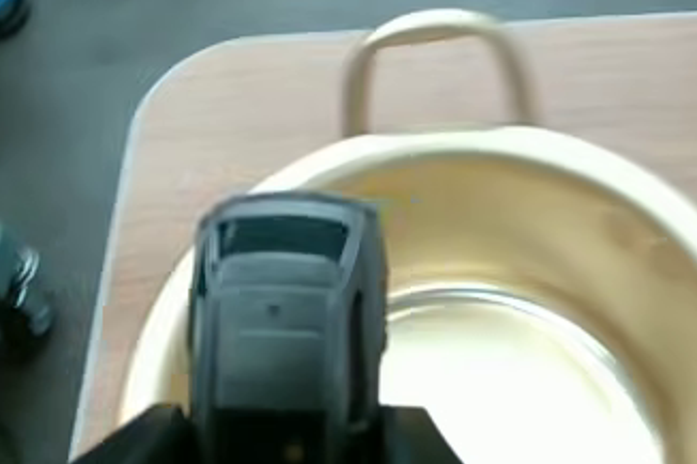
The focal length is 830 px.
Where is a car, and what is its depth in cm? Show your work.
Pixel: (283, 332)
Edge pixels: (196, 439), (359, 440)
Apparent size = √((359 − 196)² + (440 − 439)²) = 163 px
Real size ≈ 2.1 cm
Distance = focal length × real size / apparent size = 830 × 2.1 / 163 = 10.7 cm
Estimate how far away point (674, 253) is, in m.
0.22
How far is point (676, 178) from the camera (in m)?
0.31
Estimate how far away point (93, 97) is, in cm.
137.1
